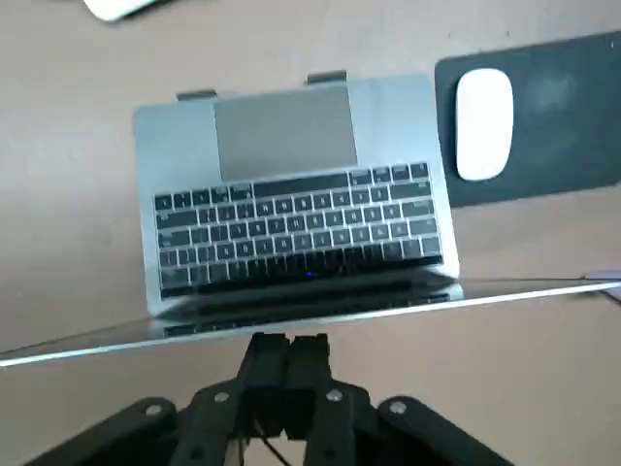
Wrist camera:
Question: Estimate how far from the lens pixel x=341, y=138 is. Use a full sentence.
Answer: In camera coordinates, pixel x=341, y=138 has a depth of 0.370 m.

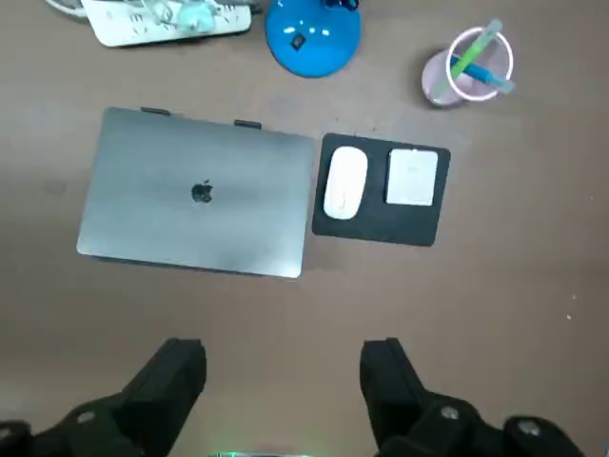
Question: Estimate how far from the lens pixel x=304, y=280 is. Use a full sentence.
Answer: In camera coordinates, pixel x=304, y=280 has a depth of 0.618 m.

